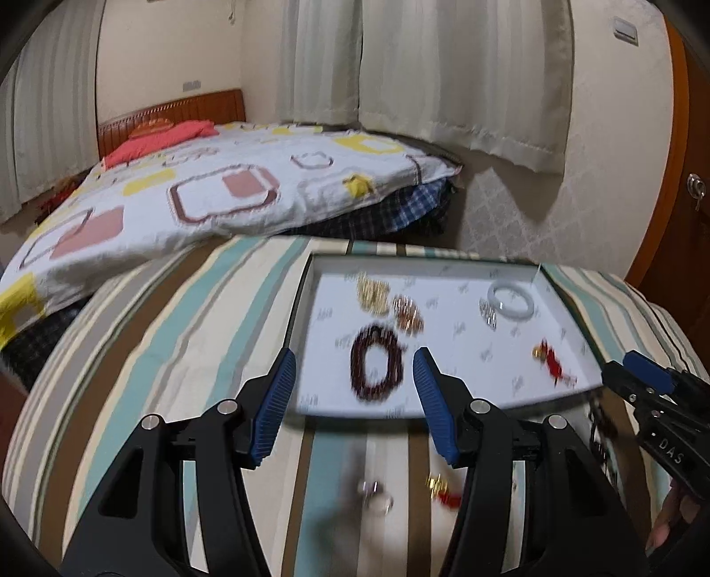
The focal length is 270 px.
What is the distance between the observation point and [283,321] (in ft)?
0.941

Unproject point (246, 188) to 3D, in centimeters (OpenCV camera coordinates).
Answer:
(-25.3, -22.8, 57.3)

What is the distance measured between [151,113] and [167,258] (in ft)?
7.199

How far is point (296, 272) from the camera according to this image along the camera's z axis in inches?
14.22

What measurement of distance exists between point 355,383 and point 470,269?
0.728 ft

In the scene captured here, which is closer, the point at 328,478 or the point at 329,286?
the point at 328,478

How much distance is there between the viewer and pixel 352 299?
318 millimetres

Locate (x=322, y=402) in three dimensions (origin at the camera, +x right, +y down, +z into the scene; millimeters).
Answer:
(-27, 96, 213)

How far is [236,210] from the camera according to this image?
1.692 ft

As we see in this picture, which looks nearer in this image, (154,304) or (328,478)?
(328,478)

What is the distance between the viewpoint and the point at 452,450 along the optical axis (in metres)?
0.063

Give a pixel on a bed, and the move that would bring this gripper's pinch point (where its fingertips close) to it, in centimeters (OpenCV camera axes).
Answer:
(213, 196), offset (-31.3, -23.4, 39.5)

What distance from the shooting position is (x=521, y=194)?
29.90 inches

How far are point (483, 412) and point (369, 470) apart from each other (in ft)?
0.461

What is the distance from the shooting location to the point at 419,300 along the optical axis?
1.050 ft

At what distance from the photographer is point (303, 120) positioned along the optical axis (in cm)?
124.1

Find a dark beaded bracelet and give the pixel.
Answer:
[375,367]

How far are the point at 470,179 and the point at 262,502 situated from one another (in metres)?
1.044

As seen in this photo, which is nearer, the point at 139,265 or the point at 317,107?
the point at 139,265
